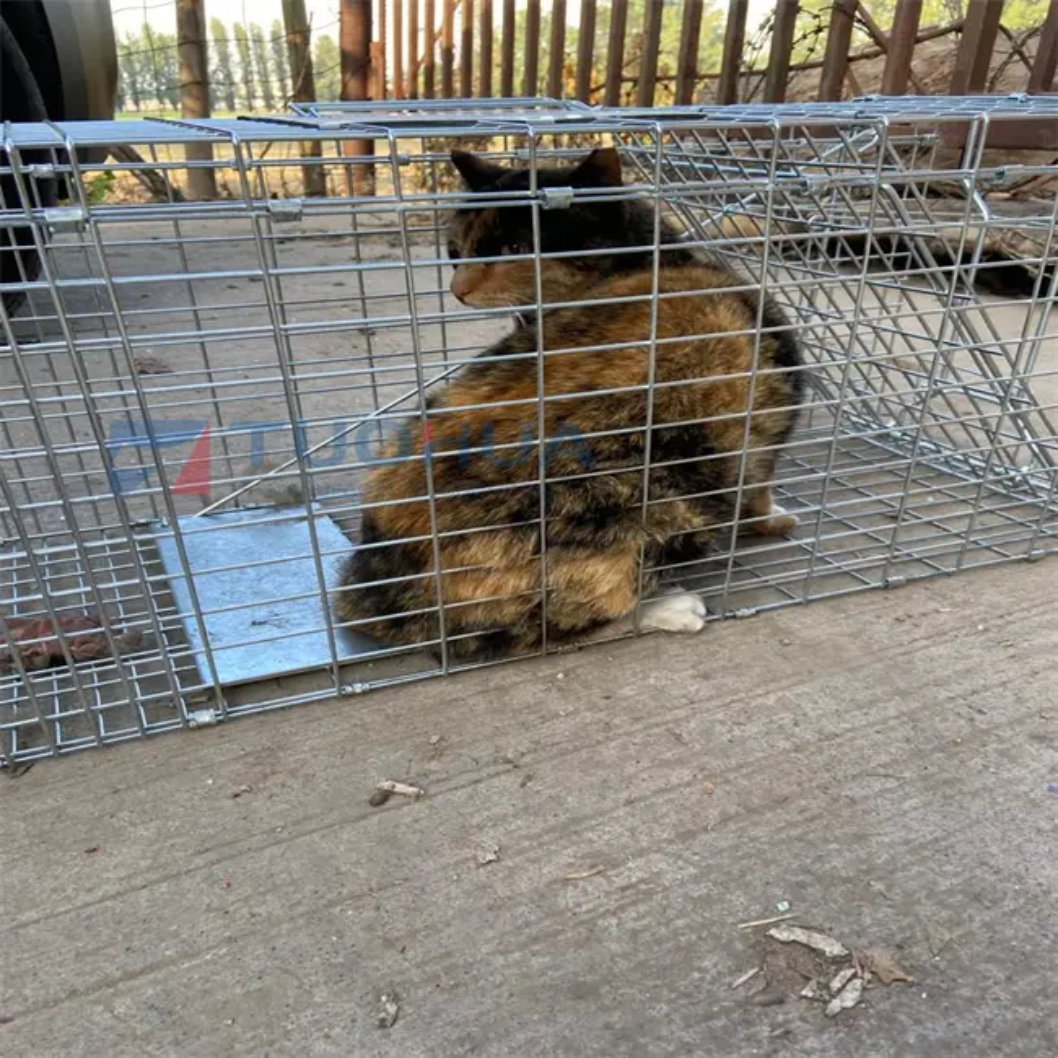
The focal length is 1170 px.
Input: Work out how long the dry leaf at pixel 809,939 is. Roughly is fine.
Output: 4cm
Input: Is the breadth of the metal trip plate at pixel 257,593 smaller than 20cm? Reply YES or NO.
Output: YES
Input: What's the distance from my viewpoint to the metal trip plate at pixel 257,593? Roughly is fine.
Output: 90cm
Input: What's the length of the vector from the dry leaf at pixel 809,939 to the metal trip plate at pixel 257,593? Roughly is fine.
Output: 48cm
